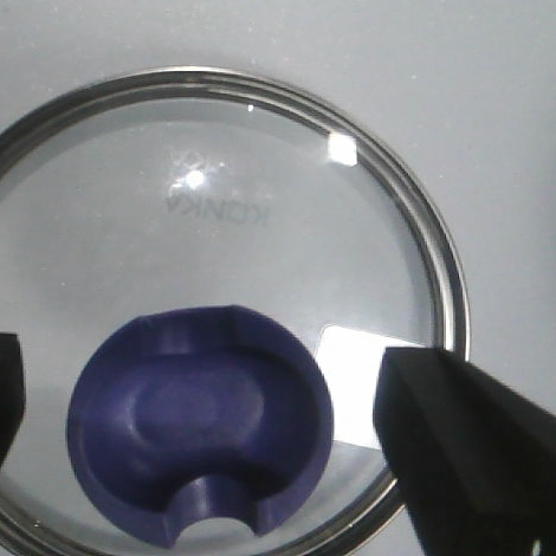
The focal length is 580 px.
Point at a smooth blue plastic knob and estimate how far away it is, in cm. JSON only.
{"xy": [200, 433], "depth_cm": 13.5}
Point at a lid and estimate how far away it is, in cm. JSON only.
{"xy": [182, 225], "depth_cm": 18.3}
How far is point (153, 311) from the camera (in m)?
0.19
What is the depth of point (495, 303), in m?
0.19
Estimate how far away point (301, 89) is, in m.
0.18
